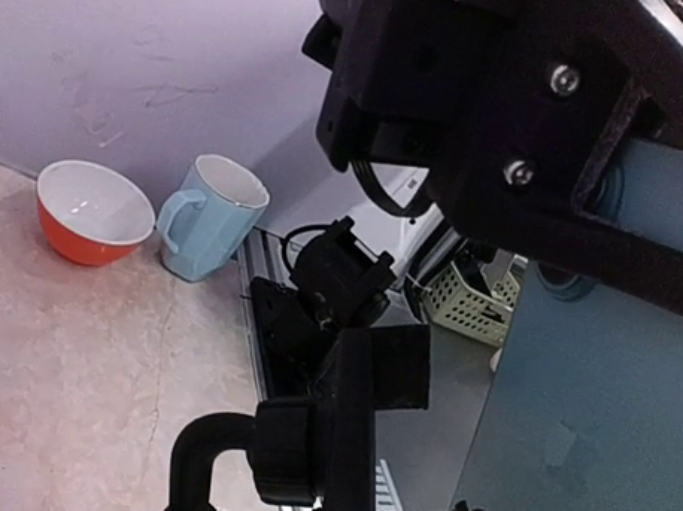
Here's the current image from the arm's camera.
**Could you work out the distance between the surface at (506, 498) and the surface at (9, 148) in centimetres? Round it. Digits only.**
62

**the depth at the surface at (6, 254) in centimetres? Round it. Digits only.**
39

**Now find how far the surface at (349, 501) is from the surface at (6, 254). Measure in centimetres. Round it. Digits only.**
42

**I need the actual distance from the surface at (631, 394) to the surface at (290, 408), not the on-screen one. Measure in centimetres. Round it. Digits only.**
7

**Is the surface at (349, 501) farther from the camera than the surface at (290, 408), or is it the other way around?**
surface at (290, 408)

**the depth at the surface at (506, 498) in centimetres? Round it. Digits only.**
13

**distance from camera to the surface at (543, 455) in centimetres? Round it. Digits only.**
11

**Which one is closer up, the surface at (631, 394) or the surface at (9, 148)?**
surface at (631, 394)

